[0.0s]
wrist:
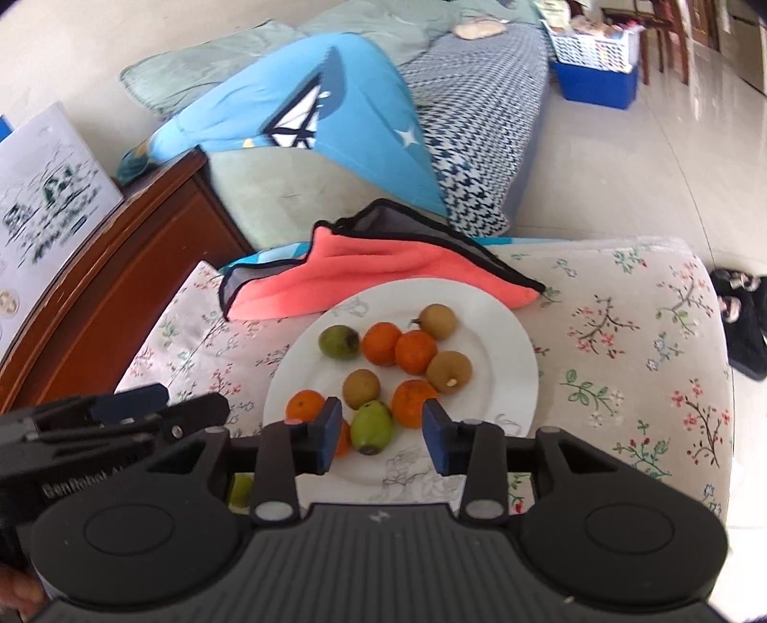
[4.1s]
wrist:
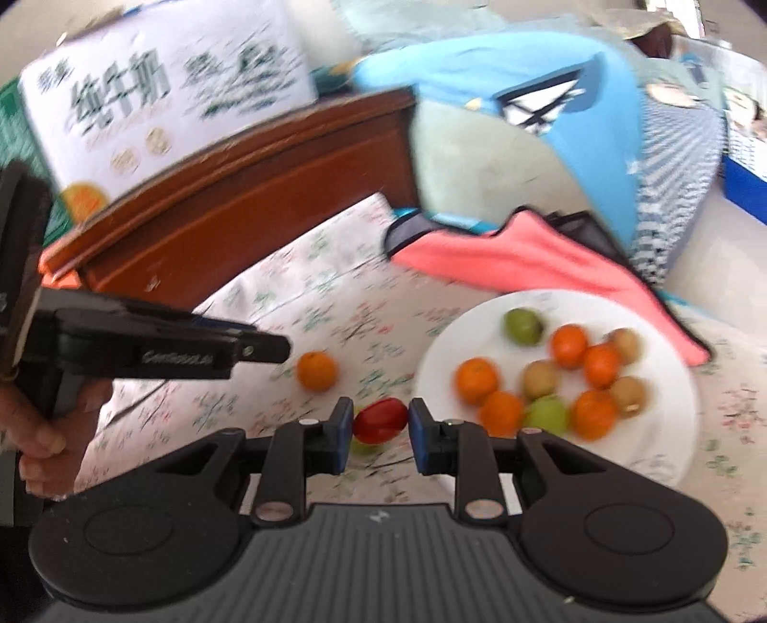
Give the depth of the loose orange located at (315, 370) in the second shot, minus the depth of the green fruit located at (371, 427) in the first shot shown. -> 4.8 cm
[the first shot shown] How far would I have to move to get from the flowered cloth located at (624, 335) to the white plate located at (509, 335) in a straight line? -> 9.0 cm
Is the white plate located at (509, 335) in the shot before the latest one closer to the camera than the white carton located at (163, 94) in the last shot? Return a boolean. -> True
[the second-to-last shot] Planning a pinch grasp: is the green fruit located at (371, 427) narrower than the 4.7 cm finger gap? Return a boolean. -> True
